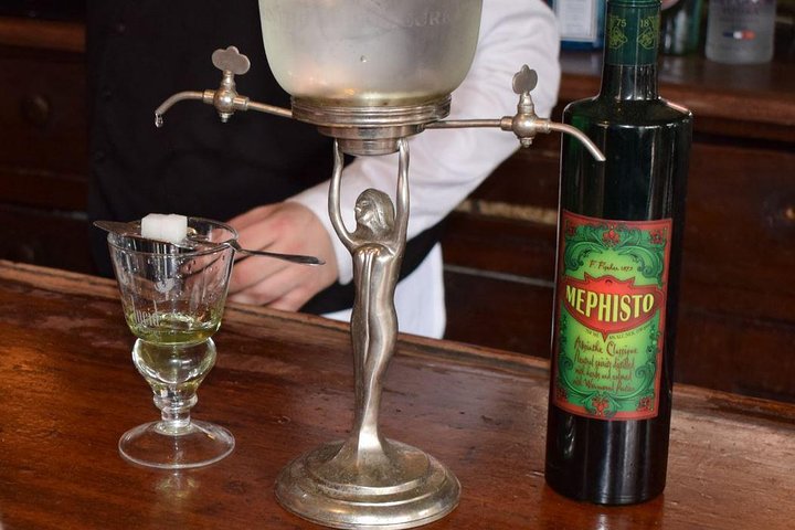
Q1. What's the biggest dimension of the stemmed glass near (176,337) in m? Just the number.
A1. 0.16

Q2. Not the pixel distance, the real one: how far is the sugar cube near (165,226) from the curved metal spout near (522,119) in m? Just the number.
A2. 0.27

Q3. What does the bottle label near (610,317) measure lengthwise in m? Just the number.
A3. 0.12

Q4. Before I go further, how long is the sugar cube near (165,226) in m? Just the number.
A4. 0.03

Q5. Could you tell me how long the glass foot near (176,445) is in the real world in m? Just the number.
A5. 0.07

Q6. Could you estimate how far the glass foot near (176,445) is from the camera in m? Just the number.
A6. 1.28

Q7. how long the female figurine statue near (371,294) is in m? Just the number.
A7. 0.19

